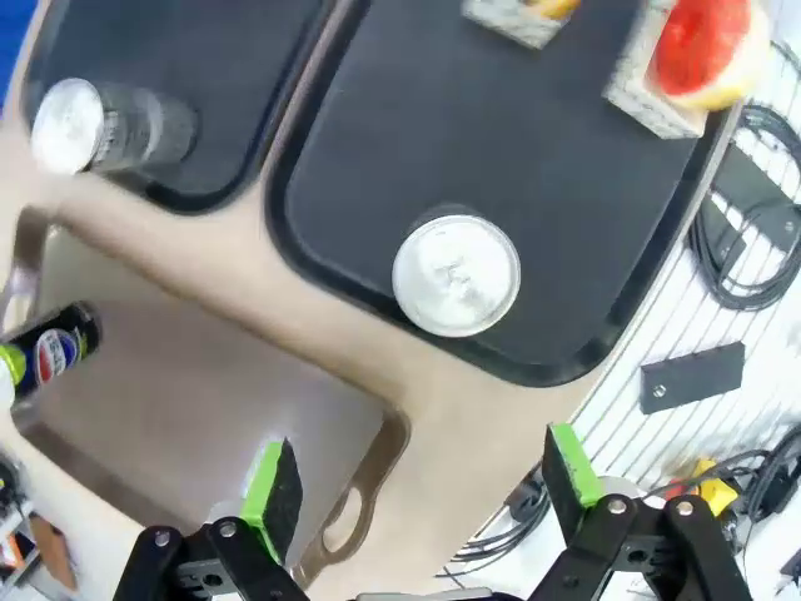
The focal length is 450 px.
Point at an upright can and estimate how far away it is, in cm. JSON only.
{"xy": [456, 273], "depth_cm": 18.3}
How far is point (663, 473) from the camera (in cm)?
51.3
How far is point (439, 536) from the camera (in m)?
0.38
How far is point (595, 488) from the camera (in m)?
0.10
